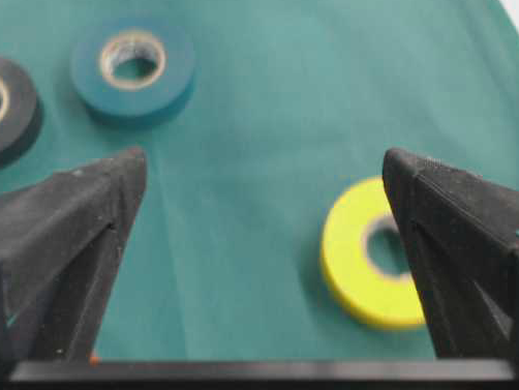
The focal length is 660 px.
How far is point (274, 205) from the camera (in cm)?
36.8
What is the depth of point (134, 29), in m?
0.40
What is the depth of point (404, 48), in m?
0.42
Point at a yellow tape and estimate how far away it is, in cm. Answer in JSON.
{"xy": [382, 299], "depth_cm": 32.6}
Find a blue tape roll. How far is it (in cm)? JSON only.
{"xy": [147, 100], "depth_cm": 37.6}
